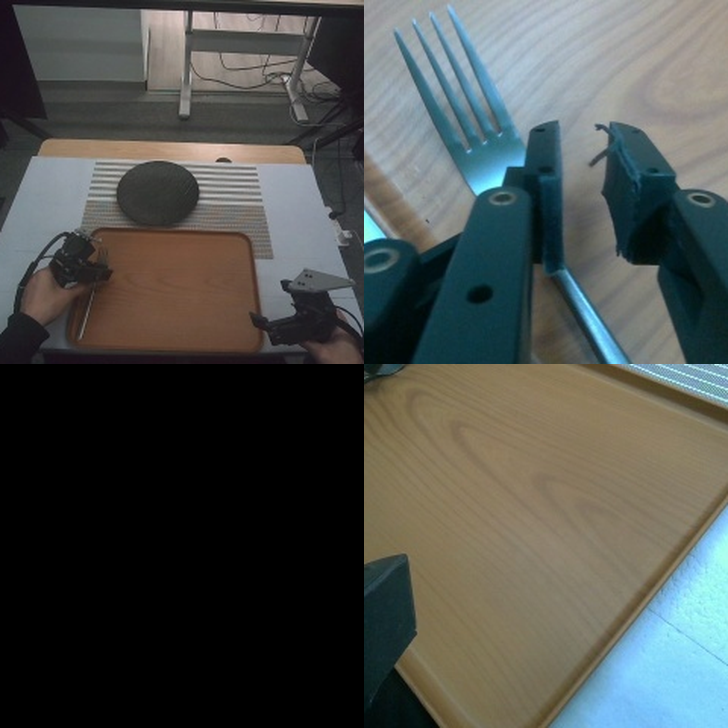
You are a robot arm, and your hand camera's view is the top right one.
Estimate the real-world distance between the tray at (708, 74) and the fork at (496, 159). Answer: roughly 0.097 m
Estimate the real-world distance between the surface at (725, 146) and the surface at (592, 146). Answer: roughly 0.060 m
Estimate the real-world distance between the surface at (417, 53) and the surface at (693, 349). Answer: roughly 0.119 m
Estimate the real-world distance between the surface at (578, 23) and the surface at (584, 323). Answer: roughly 0.113 m
